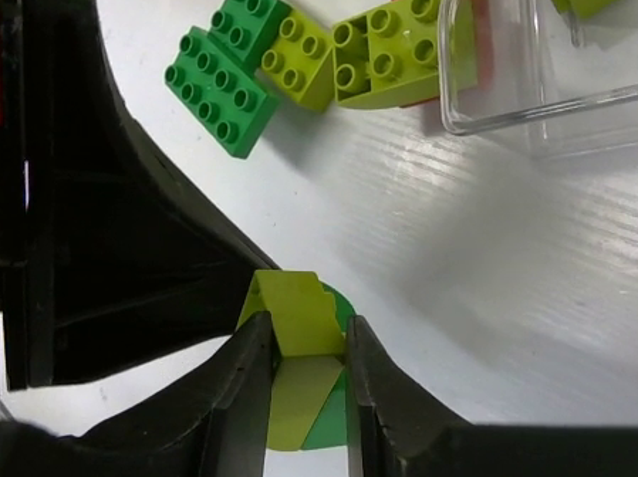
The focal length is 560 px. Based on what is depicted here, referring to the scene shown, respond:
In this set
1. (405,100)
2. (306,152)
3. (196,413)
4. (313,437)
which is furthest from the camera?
(306,152)

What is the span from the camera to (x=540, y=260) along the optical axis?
7.75 inches

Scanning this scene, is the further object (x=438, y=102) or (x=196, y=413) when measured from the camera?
(x=438, y=102)

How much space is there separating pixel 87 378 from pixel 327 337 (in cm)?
6.6

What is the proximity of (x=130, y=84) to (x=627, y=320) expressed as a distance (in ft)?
1.014

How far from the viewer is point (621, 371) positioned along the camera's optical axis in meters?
0.179

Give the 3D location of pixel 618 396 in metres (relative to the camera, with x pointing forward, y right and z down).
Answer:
(0.178, 0.099, 0.052)

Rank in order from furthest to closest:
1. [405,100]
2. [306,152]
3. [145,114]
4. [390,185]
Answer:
[145,114], [306,152], [390,185], [405,100]

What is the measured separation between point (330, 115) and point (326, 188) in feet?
0.109

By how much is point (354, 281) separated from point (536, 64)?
4.43 inches

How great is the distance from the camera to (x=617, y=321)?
180mm

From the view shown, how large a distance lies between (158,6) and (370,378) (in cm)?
31.4

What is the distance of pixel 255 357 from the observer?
0.114 metres

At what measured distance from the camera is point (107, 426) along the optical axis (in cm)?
7.6

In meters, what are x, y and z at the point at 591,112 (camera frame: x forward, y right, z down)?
(0.189, 0.093, -0.043)

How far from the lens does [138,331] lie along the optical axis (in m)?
0.161

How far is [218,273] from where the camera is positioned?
162 mm

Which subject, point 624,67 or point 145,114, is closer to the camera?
point 624,67

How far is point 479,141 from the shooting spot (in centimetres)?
21.3

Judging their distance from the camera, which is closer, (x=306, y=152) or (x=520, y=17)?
(x=520, y=17)

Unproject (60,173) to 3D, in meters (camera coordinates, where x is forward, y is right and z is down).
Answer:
(0.113, -0.052, -0.013)

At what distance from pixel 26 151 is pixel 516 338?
0.549 feet

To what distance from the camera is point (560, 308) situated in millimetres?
192
